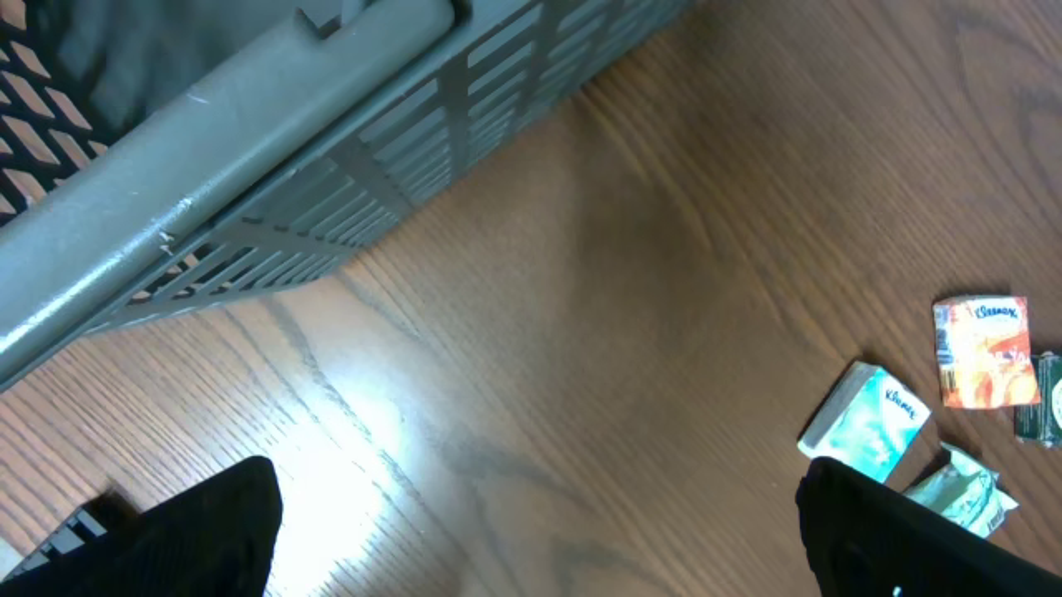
### Give the true size of the snack bag @ (983, 322) along its longest axis. Answer in inches.
2.9

